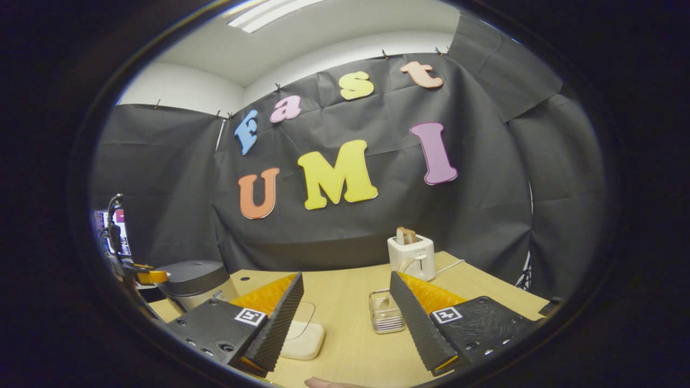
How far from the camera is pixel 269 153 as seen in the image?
0.90 metres

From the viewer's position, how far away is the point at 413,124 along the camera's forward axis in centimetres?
67.0

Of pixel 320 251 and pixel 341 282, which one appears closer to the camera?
pixel 341 282

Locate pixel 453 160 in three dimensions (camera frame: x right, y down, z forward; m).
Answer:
(0.480, -0.243, 0.629)

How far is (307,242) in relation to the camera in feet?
2.69

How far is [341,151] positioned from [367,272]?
0.61 m

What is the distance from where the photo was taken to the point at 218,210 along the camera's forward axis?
0.95 m

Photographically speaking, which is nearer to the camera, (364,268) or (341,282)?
(341,282)

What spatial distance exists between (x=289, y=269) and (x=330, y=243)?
0.969ft

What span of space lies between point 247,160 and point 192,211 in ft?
1.69

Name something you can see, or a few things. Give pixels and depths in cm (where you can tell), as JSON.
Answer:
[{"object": "toaster", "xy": [412, 256], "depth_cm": 48.0}, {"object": "chopstick holder", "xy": [385, 311]}, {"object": "rice cooker", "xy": [194, 280]}]

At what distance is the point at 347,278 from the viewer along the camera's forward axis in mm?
672

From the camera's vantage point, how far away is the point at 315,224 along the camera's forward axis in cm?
81.1

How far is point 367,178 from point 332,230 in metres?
0.30

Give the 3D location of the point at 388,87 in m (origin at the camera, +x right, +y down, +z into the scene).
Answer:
(0.242, -0.717, 0.684)

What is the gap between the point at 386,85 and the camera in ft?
2.26

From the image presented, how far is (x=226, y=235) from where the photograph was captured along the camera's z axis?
37.82 inches

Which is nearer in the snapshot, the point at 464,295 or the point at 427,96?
the point at 464,295
